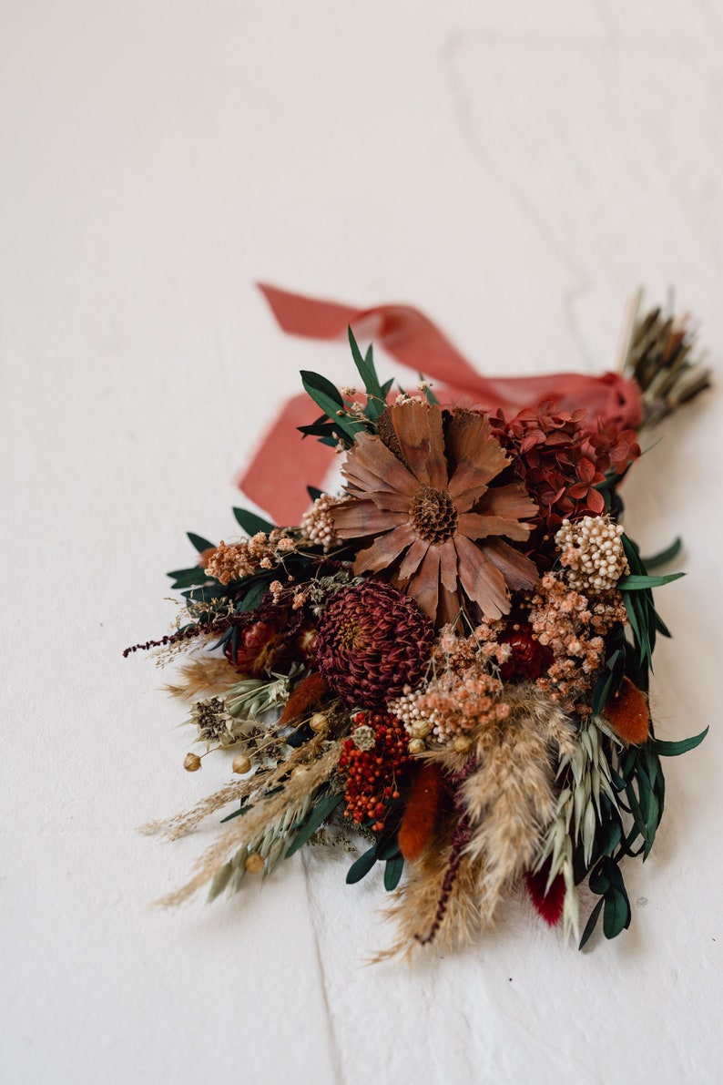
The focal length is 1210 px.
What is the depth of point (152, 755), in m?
0.555
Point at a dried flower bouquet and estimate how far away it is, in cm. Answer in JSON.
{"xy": [439, 658], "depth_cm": 50.5}
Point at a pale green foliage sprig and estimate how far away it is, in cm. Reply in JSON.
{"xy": [575, 815], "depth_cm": 51.1}
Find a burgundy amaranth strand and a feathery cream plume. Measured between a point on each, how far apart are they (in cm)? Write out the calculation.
Burgundy amaranth strand: pixel (455, 854), depth ≈ 47.6 cm
Feathery cream plume: pixel (256, 823), depth ≈ 49.2 cm
Difference across the image ≈ 8.0 cm
Depth difference = 49.2 - 47.6 = 1.6 cm
Straight-line distance = √(difference across the image² + depth difference²) = √(8.0² + 1.6²) = 8.2 cm
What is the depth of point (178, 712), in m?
0.570
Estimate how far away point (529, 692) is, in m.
0.516
